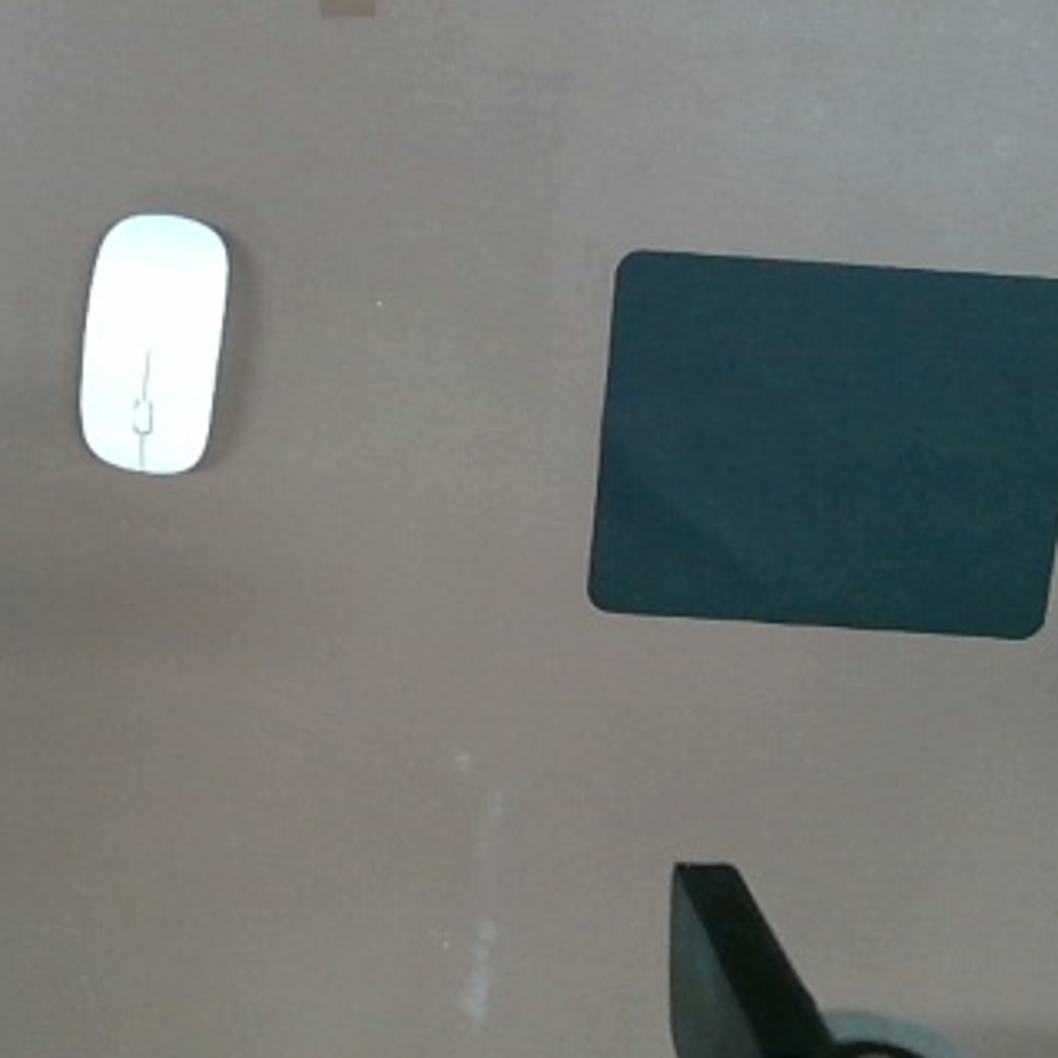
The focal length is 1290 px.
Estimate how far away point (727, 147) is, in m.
0.546
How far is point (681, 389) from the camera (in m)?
0.563
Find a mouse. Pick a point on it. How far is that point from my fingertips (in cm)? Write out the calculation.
Where the fingertips would meet: pixel (297, 891), depth ~ 16.4 cm
Mouse: pixel (157, 293), depth ~ 55.2 cm
Ahead = object depth - fingertip depth = 55.2 - 16.4 = 38.8 cm
Right of the fingertips ~ -8.4 cm
Down from the fingertips ~ -11.0 cm
Distance = sqrt(ahead**2 + right**2 + down**2) = sqrt(38.8**2 + (-8.4)**2 + (-11.0)**2) = 41.2 cm
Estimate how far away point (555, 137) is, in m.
0.548
